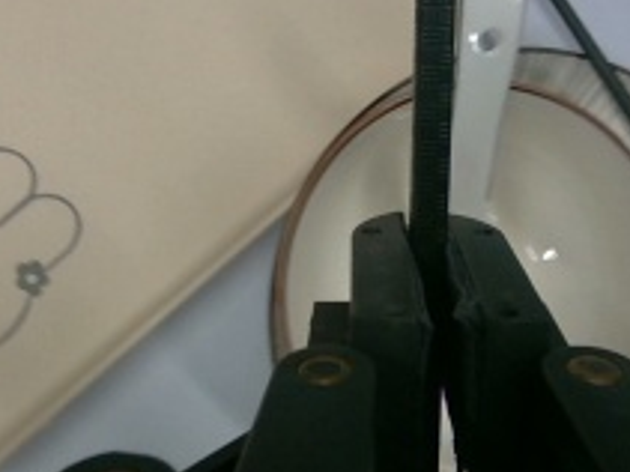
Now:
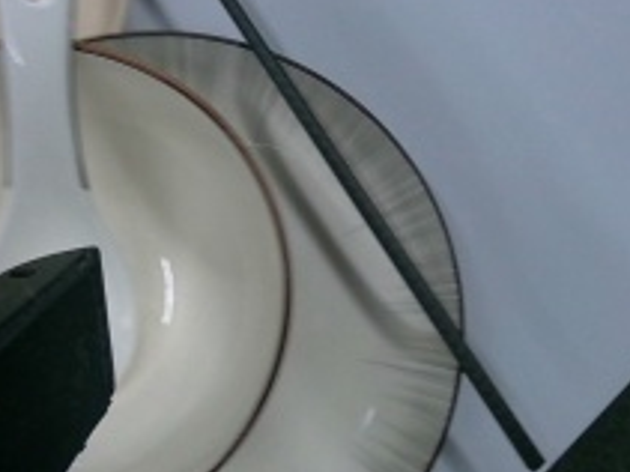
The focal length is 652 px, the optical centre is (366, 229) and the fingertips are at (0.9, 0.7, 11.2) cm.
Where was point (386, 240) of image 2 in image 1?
out of view
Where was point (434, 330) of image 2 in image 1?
out of view
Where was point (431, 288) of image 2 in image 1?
out of view
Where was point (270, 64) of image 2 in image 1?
[608, 69]
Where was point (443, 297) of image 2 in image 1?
out of view
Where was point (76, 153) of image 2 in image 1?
[490, 172]
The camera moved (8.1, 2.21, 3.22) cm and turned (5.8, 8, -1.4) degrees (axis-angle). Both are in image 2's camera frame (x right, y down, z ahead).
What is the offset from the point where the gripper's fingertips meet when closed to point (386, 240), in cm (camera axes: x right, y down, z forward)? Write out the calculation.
In image 1: out of view, so can't triangulate
Depth ~ 22.6 cm
Right of the camera = (x - centre x) * depth / focal length = (386 - 366) * 22.6 / 652 = 0.7 cm
Down from the camera = (y - centre y) * depth / focal length = (240 - 229) * 22.6 / 652 = 0.4 cm
From the fingertips = (right, down, depth) - fingertips = (0.7, 0.4, 22.6) - (0.9, 0.7, 11.2) = (-0.2, -0.3, 11.4) cm
Is that point where the fingertips would close? no
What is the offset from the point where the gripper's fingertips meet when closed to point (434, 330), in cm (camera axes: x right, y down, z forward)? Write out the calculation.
In image 1: out of view, so can't triangulate
Depth ~ 22.5 cm
Right of the camera = (x - centre x) * depth / focal length = (434 - 366) * 22.5 / 652 = 2.3 cm
Down from the camera = (y - centre y) * depth / focal length = (330 - 229) * 22.5 / 652 = 3.5 cm
From the fingertips = (right, down, depth) - fingertips = (2.3, 3.5, 22.5) - (0.9, 0.7, 11.2) = (1.4, 2.8, 11.3) cm
Is that point where the fingertips would close? no
